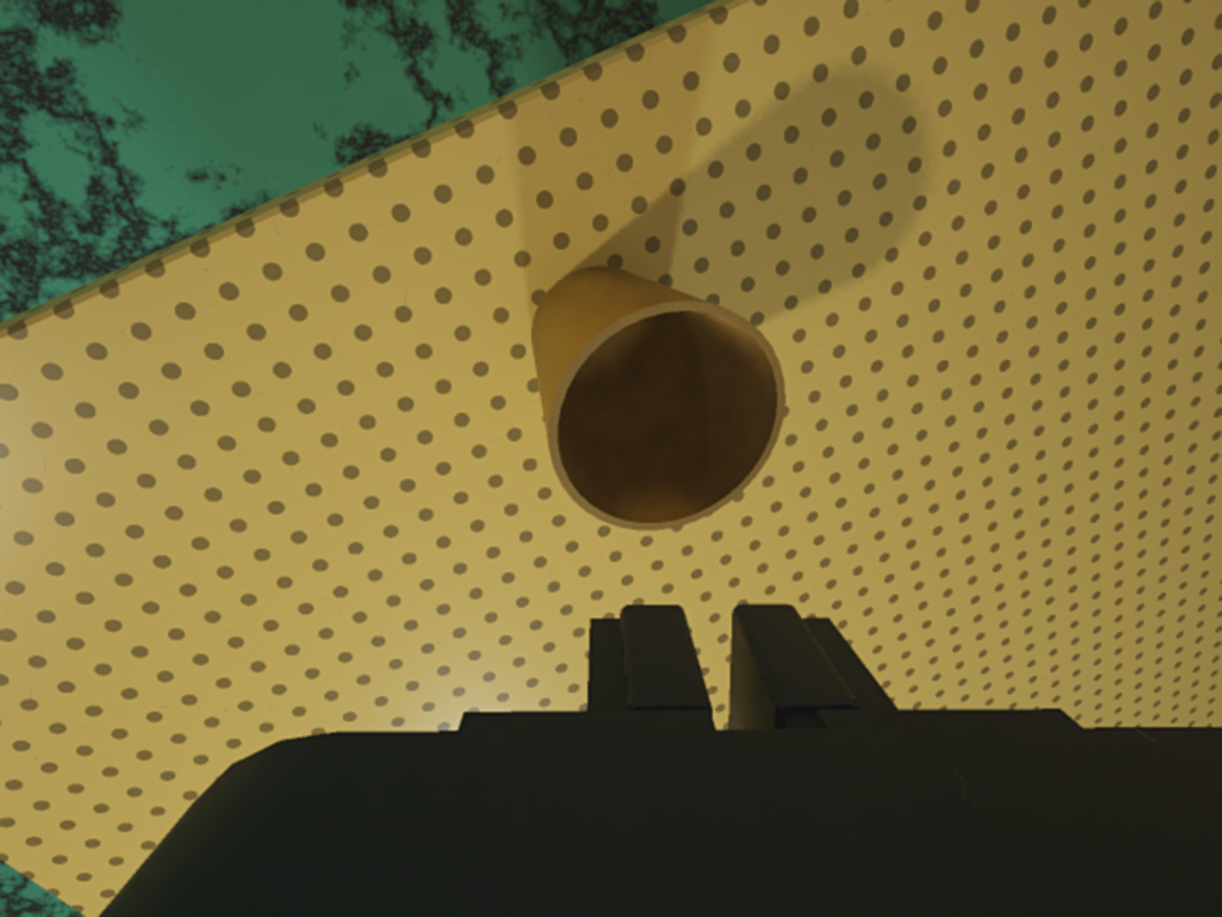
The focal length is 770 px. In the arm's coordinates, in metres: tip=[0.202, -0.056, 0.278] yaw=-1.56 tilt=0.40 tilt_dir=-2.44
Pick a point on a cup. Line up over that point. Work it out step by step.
Cup: at (652, 398)
Spot straight below the gripper: (485, 268)
Offset right in the image ≈ 0.063 m
Offset up in the image ≈ -0.053 m
Image right, in the arm's axes = (cos(yaw), sin(yaw)) = (cos(-1.56), sin(-1.56)) = (0.011, -1.000)
Image up, in the arm's axes = (-sin(yaw), cos(yaw)) = (1.000, 0.011)
Move = offset right × image right + offset up × image up = 0.063 × (0.011, -1.000) + (-0.053) × (1.000, 0.011) = (-0.052, -0.064) m
Goal = tip + move = (0.202, -0.056) + (-0.052, -0.064) = (0.150, -0.120) m
Distance to move = √((-0.052)² + (-0.064)²) = 0.082 m
Lined up to begin with (within 0.02 m)? 0.082 ≥ 0.02, so no
